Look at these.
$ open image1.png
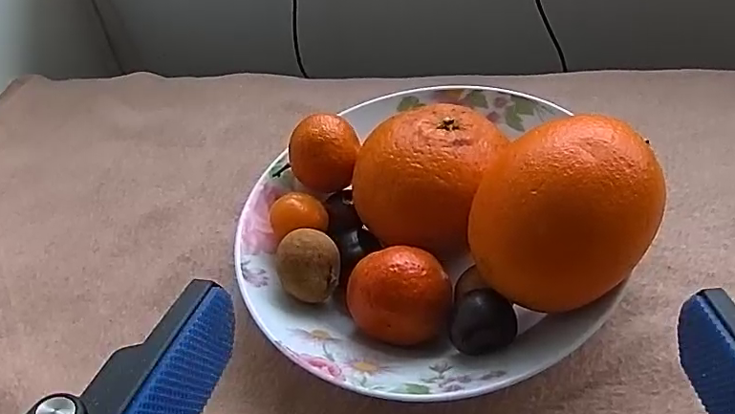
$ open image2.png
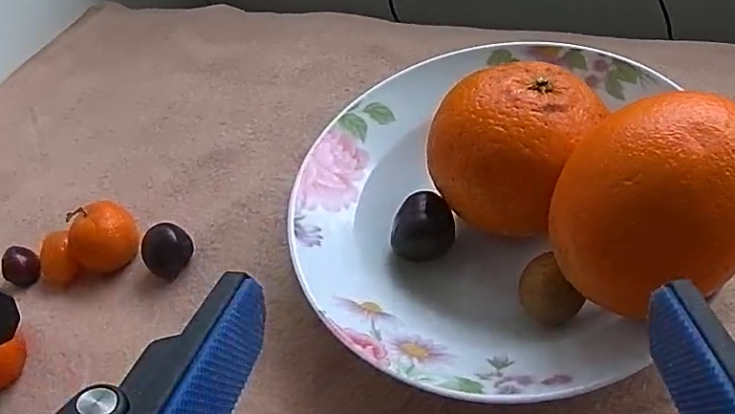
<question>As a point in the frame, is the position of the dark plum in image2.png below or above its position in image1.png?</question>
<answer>above</answer>
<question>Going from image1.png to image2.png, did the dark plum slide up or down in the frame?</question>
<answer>up</answer>
